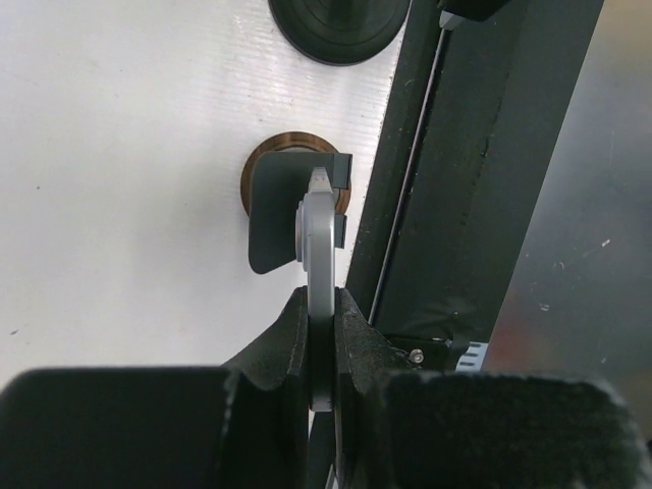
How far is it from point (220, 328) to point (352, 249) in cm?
14.0

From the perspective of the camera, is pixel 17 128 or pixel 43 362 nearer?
pixel 17 128

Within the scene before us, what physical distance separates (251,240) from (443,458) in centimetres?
19.1

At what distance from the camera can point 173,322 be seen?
1.159 feet

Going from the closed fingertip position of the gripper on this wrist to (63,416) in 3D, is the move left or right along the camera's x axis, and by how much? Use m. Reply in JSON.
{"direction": "left", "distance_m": 0.020}

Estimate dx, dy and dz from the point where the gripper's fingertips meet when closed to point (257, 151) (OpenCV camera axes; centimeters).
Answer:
(-5.6, -9.8, 17.4)

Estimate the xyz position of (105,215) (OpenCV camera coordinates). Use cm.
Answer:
(-18.0, -2.9, 31.9)

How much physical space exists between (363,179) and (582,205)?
226 mm

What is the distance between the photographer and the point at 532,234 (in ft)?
1.28

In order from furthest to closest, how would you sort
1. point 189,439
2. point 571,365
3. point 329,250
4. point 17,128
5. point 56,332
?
point 571,365 → point 56,332 → point 17,128 → point 329,250 → point 189,439

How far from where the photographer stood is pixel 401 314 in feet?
1.27

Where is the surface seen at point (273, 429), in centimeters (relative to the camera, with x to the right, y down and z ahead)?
(-0.7, 2.3, 5.2)

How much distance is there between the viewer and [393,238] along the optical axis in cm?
37.3

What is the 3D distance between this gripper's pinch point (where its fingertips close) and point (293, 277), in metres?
0.21

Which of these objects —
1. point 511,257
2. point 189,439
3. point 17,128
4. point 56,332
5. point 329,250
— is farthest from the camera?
point 511,257

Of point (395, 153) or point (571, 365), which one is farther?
point (571, 365)

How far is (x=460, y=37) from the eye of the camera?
0.33m

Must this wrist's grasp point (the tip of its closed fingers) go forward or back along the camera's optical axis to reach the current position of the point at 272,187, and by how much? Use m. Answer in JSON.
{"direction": "forward", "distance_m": 0.066}

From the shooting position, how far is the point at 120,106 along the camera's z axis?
301 mm

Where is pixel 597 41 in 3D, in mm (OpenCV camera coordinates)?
(239, -187, 352)

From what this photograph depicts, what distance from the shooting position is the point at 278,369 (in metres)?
0.08

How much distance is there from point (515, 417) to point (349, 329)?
0.231 ft

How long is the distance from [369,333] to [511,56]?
0.34 meters

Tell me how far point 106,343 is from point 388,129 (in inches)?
12.15

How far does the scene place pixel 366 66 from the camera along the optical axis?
0.33 metres

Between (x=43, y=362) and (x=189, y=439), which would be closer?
(x=189, y=439)

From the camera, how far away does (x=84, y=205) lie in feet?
1.03
